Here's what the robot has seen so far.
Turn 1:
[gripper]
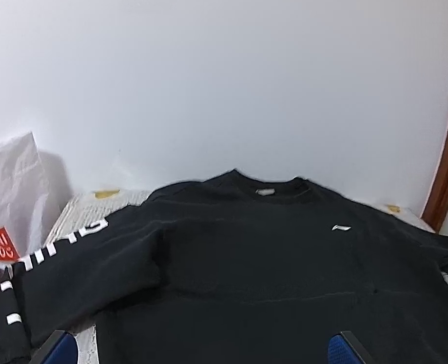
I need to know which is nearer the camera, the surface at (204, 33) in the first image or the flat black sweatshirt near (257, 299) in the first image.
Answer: flat black sweatshirt near (257, 299) in the first image
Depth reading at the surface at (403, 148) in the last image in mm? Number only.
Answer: 695
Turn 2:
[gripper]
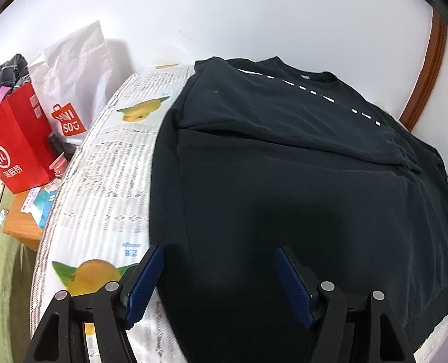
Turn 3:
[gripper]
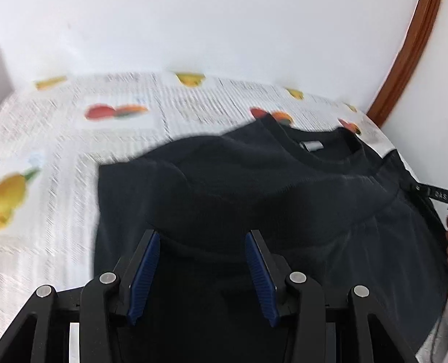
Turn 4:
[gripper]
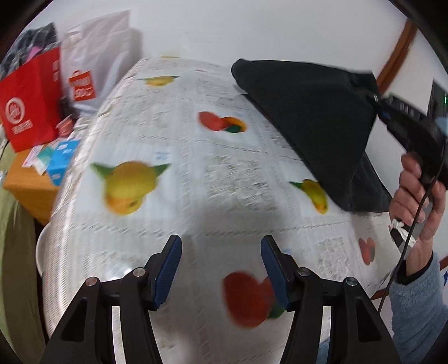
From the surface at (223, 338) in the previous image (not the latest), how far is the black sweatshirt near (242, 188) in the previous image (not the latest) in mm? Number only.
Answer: 128
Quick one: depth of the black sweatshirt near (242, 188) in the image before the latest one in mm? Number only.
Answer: 203
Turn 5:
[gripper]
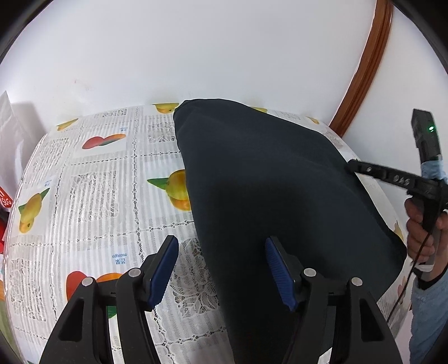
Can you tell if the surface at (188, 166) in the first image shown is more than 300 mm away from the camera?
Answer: yes
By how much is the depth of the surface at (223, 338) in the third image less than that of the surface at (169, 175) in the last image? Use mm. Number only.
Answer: 98
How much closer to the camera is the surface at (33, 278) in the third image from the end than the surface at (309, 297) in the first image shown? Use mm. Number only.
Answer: 265
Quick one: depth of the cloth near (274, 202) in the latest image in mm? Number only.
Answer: 139
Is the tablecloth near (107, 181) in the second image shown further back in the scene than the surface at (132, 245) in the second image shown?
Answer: yes
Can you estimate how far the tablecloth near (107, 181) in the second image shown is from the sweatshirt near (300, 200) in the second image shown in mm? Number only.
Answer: 185
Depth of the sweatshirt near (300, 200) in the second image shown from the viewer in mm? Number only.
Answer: 161
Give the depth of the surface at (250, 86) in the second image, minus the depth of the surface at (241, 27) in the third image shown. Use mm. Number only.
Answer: -43
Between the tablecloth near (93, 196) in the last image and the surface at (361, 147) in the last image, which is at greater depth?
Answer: surface at (361, 147) in the last image
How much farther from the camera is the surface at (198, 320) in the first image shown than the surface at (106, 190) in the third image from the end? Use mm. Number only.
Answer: 169
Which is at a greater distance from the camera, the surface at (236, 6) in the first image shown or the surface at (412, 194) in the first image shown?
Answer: surface at (412, 194) in the first image shown
